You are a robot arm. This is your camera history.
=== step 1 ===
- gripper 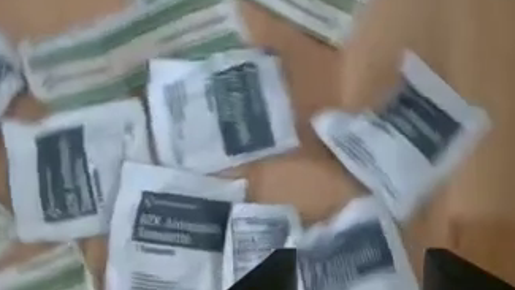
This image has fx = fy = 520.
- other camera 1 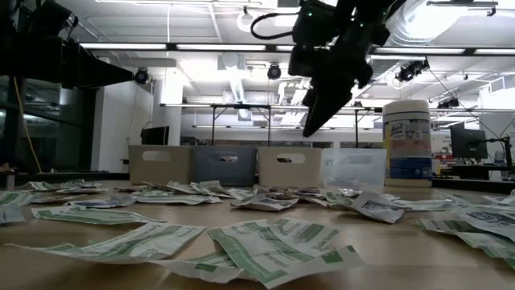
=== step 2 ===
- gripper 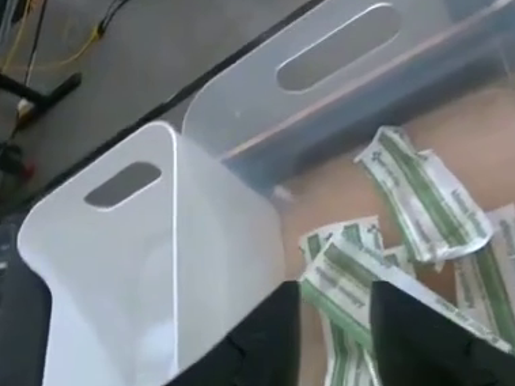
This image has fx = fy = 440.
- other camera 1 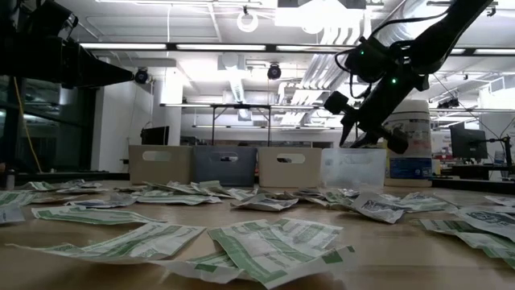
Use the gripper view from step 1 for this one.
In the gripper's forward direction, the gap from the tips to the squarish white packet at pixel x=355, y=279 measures 7.2 centimetres.
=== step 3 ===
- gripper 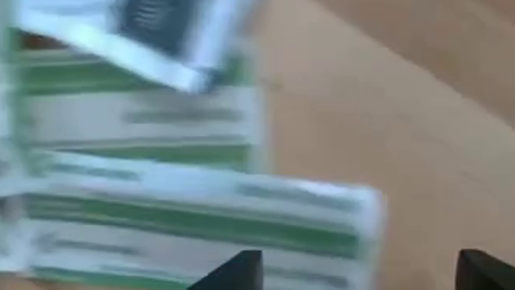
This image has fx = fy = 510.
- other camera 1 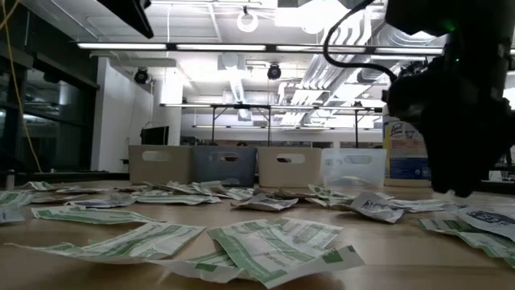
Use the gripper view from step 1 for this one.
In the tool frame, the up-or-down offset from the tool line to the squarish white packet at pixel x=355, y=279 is 4.7 centimetres down.
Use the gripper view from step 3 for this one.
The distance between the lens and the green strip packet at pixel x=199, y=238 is 12.2 centimetres.
